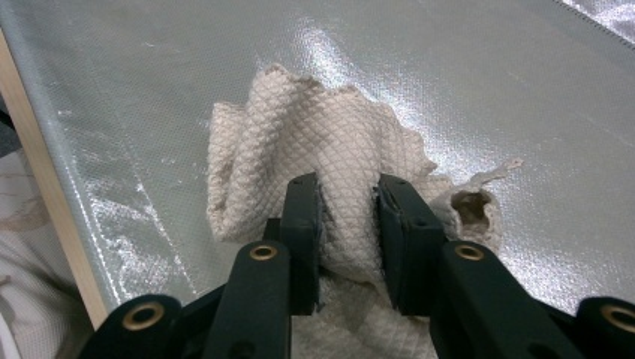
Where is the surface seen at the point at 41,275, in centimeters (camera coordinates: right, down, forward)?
(-28.1, 9.8, 32.9)

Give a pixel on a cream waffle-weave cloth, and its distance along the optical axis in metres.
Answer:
(330, 171), 0.143 metres

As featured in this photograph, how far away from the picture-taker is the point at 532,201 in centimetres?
32.6

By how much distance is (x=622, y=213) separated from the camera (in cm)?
32.4

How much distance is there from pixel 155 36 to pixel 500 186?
1.480 ft

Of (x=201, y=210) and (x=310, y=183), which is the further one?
(x=201, y=210)

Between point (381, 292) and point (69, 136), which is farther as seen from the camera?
point (69, 136)

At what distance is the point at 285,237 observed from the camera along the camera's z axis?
85 millimetres

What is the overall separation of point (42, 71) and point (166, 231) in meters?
0.268

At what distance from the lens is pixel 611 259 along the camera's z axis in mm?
302

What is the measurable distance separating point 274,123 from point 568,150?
14.39 inches

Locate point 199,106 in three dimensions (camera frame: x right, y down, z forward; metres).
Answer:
(-0.130, -0.082, 0.364)

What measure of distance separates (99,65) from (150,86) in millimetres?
75

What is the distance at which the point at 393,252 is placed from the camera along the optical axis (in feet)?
0.305

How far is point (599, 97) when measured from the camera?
15.61 inches

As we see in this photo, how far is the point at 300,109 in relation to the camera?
16.4 cm

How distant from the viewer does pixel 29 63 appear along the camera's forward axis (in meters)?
0.384

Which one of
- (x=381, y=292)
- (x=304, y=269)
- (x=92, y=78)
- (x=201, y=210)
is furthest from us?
(x=92, y=78)
